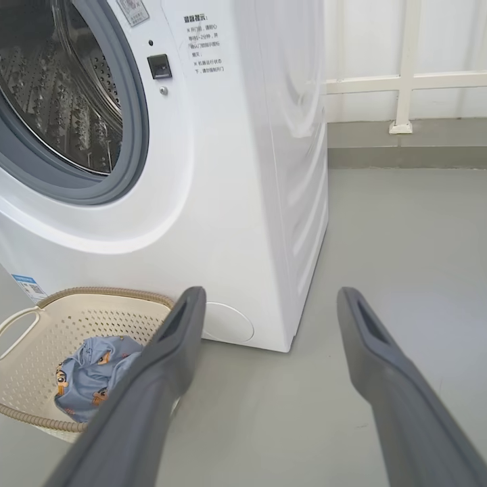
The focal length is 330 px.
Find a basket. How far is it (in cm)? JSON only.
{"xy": [79, 313], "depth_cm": 60.9}
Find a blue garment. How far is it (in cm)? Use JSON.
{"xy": [90, 370], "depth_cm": 50.9}
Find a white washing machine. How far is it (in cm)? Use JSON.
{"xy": [61, 136], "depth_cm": 53.7}
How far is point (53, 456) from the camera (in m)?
0.49
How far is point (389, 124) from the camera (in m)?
1.14
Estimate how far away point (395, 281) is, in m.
0.68
